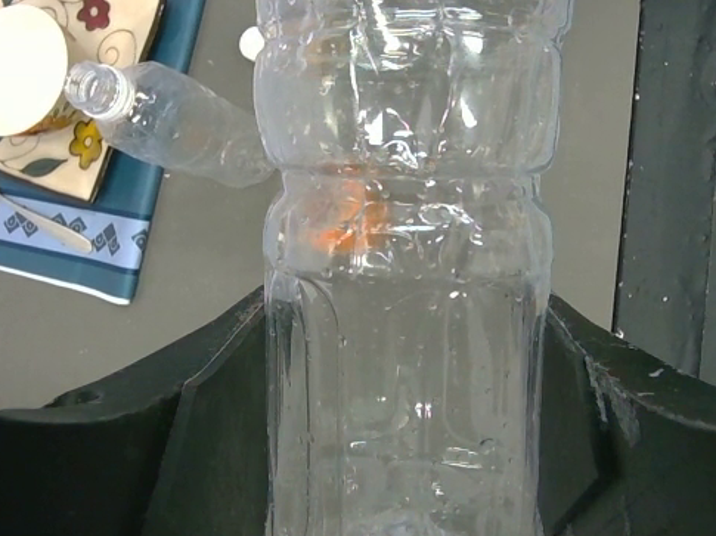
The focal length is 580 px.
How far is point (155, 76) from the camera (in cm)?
35.7
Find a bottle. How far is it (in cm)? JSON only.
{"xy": [149, 111], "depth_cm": 34.8}
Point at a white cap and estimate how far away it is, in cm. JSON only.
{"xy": [15, 56], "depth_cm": 49.6}
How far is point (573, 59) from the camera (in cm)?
46.5
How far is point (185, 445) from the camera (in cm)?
7.4
